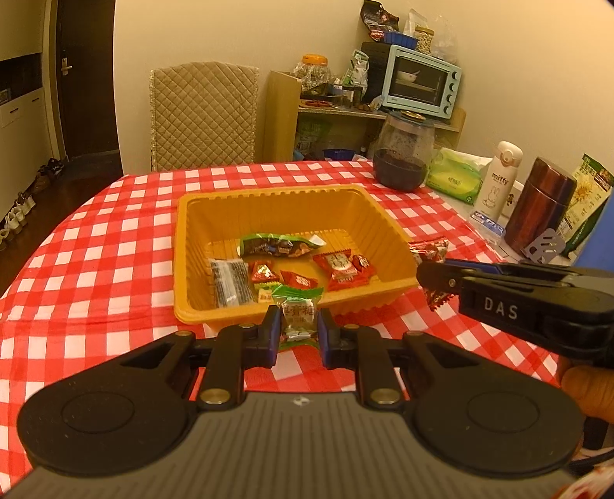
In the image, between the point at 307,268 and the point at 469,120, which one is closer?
the point at 307,268

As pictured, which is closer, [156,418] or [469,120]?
[156,418]

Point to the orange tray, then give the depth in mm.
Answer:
[199,214], 381 mm

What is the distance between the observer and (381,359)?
3.04 inches

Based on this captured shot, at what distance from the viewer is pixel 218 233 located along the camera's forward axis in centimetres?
40.3

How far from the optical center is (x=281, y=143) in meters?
1.157

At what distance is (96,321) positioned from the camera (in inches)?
10.21

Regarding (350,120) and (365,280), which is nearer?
(365,280)

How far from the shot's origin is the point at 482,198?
566 mm

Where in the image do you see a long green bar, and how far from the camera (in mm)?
(275,245), 377 mm

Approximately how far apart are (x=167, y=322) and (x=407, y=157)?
0.540 m

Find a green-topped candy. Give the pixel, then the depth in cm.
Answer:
[297,314], 15.1 cm

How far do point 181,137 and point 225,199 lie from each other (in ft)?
2.737

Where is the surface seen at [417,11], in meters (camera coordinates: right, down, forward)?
(0.625, -1.310, 1.113)

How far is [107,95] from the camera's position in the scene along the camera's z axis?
203.0 centimetres

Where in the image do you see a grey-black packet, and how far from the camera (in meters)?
(231,282), 0.316 meters

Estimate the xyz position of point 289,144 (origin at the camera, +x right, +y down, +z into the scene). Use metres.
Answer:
(-0.069, -0.415, 1.091)

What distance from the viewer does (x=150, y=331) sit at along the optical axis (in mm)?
271

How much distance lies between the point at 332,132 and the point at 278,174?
3.382ft

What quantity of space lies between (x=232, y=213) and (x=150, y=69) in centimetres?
112.3

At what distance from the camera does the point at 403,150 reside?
0.566 metres
